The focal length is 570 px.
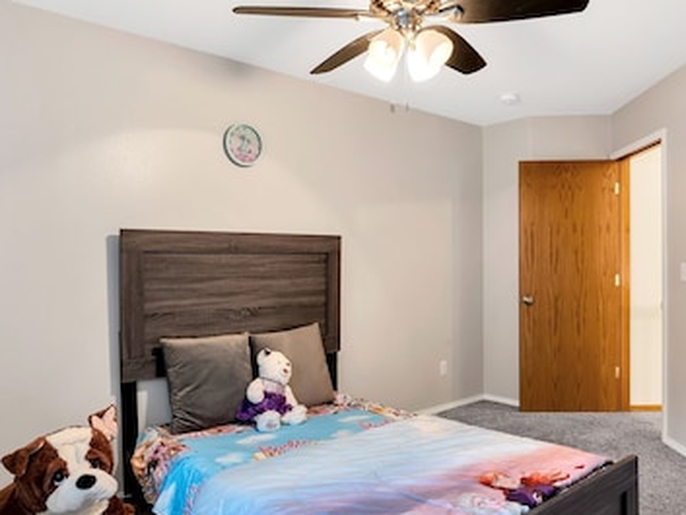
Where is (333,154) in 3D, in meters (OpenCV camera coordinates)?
(-0.06, -0.70, 3.88)

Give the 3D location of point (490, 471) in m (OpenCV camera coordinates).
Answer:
(0.57, 0.83, 2.17)

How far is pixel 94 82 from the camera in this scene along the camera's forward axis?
2.87m

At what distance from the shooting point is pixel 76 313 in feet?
9.18

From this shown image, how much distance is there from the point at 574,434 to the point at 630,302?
1.31 m

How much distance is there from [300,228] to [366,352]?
104 centimetres

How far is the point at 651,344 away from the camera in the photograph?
183 inches

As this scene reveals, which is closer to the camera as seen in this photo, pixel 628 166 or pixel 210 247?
pixel 210 247

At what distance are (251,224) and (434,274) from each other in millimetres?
1701

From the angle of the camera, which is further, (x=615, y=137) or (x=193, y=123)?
(x=615, y=137)

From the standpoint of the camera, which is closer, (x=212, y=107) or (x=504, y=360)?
(x=212, y=107)

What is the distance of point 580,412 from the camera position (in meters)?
4.49

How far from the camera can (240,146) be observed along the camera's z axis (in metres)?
3.39

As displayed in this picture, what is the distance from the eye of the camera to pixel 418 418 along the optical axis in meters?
2.89

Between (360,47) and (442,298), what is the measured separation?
8.66ft

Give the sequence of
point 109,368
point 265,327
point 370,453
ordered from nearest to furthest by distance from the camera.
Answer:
1. point 370,453
2. point 109,368
3. point 265,327

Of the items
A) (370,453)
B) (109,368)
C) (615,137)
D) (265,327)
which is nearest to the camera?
(370,453)

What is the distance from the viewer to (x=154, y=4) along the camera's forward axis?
2674 millimetres

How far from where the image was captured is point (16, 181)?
264cm

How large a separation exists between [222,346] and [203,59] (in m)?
1.62

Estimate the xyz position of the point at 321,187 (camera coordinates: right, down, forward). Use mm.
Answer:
(-139, -466, 3823)

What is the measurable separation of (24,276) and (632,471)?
281 cm

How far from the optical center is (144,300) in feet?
9.70
